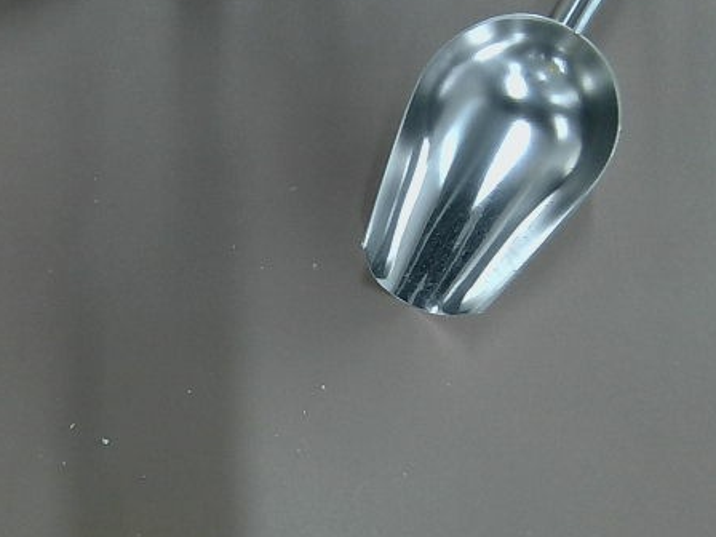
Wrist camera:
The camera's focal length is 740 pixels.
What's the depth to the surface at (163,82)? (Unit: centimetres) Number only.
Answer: 39.2
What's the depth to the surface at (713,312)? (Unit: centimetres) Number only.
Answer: 39.7
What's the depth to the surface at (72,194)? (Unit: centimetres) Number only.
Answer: 38.6
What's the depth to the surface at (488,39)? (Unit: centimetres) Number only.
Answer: 35.9
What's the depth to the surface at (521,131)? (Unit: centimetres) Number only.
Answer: 37.1
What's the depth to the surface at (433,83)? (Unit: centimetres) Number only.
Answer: 36.1
